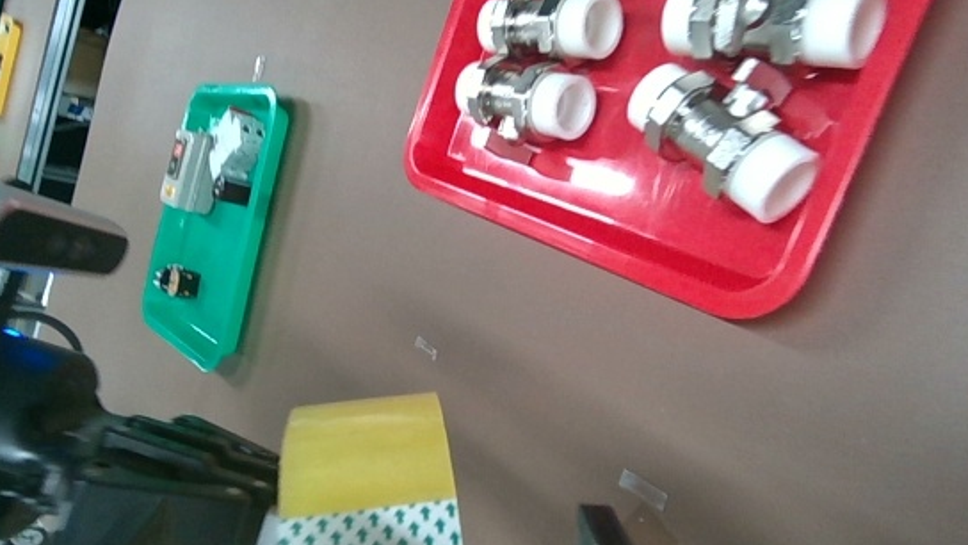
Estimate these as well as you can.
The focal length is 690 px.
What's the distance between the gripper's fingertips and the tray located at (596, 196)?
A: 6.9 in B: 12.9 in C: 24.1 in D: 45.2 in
B: 12.9 in

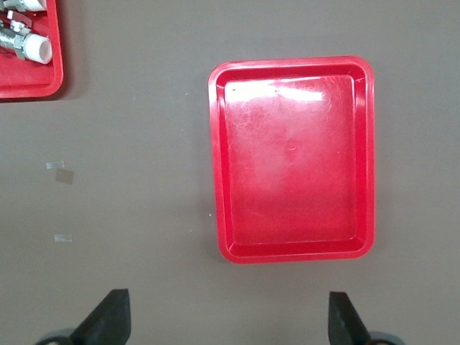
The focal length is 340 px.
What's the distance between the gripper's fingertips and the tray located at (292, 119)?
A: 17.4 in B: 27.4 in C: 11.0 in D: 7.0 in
A: 17.4 in

